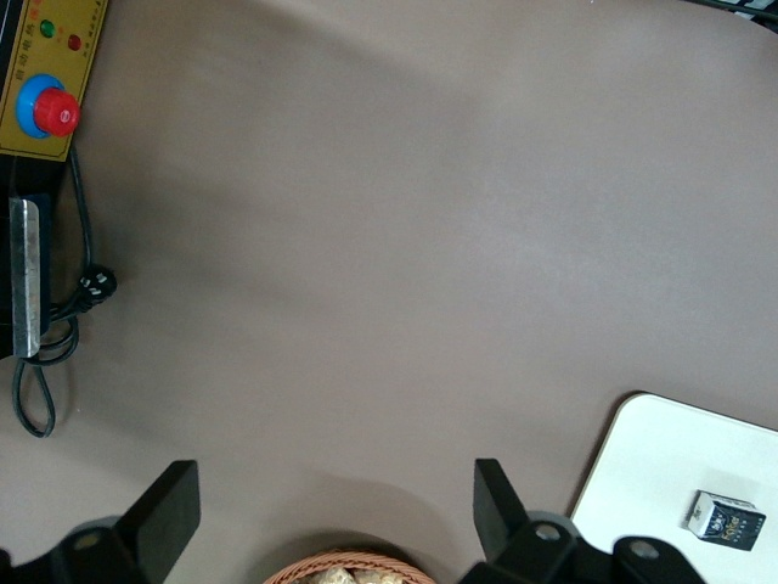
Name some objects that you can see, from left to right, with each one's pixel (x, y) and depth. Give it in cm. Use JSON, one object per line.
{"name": "yellow black control box", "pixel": [54, 40], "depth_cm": 42.7}
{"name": "black power cord", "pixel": [97, 284], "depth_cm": 50.0}
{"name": "wicker basket", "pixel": [343, 559], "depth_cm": 53.4}
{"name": "white rectangular board", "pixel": [657, 453], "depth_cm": 54.5}
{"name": "small black white box", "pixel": [719, 520], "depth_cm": 53.2}

